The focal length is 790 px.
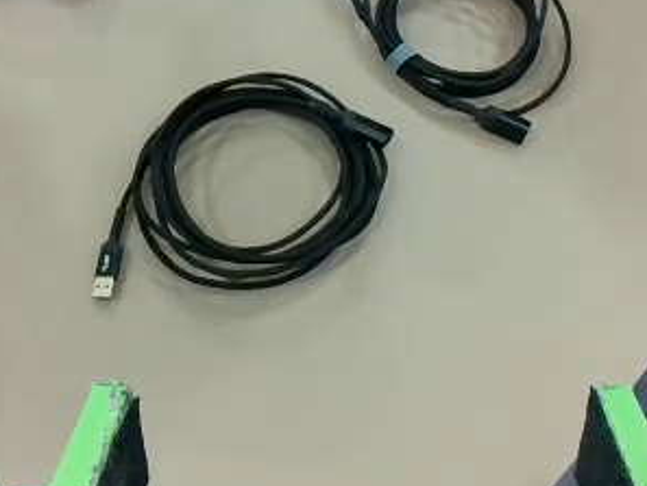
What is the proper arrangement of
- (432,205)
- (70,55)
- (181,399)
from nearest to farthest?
(181,399) → (432,205) → (70,55)

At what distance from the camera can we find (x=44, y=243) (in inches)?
18.50

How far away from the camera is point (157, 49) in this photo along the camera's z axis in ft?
1.724

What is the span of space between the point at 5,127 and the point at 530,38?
364 mm

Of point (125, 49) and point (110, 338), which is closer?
point (110, 338)

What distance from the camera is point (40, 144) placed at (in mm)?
495

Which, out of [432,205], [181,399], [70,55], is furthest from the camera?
[70,55]

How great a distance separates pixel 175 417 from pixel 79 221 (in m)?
0.138

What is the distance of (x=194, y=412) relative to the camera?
436 mm

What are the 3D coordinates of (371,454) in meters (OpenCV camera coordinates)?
(0.026, 0.118, 0.430)

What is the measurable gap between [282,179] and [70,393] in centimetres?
18.3

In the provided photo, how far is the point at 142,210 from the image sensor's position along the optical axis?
47.2cm

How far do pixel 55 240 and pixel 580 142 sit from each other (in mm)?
348

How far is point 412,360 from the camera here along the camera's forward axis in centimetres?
45.1

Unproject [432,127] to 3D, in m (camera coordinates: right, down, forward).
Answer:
(0.071, -0.075, 0.508)

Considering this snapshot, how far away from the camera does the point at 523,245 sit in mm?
480

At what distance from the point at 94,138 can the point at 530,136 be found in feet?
0.944

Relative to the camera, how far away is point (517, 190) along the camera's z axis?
19.43 inches

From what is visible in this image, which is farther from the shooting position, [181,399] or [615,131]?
[615,131]

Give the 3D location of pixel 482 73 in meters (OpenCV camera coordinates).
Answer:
(0.105, -0.112, 0.507)

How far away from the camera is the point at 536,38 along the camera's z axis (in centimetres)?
52.0

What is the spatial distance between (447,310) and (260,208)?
0.130 metres

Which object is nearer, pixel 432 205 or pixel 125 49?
pixel 432 205
